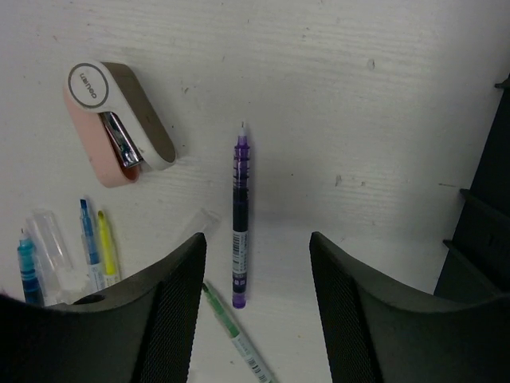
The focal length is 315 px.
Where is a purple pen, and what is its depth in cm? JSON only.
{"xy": [239, 215], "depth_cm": 18.8}
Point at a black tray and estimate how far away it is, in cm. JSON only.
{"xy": [482, 231], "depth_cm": 16.4}
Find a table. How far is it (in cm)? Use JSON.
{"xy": [335, 96], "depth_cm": 17.1}
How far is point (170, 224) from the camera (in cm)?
20.4
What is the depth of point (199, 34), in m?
0.166
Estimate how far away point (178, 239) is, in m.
0.207
